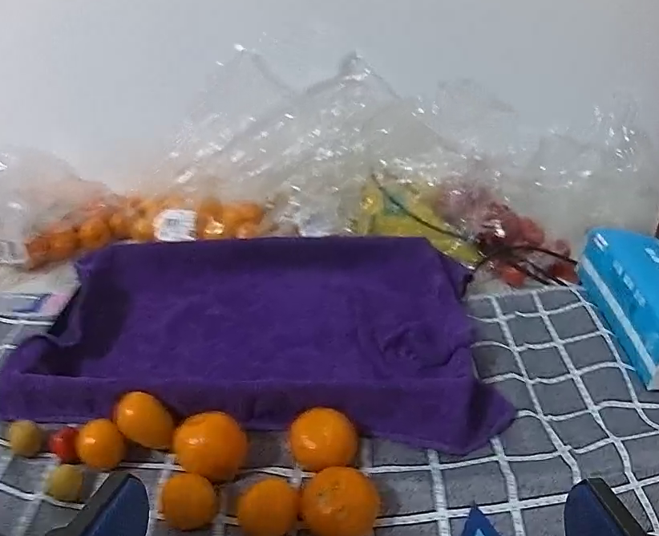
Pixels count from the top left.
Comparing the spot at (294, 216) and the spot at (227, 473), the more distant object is the spot at (294, 216).
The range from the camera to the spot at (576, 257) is 49.5 cm.
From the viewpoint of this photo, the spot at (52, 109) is 56.8 cm away.
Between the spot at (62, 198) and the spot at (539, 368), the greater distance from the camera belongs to the spot at (62, 198).
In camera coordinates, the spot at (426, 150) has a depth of 47.1 cm.
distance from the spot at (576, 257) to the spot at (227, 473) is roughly 42.5 cm
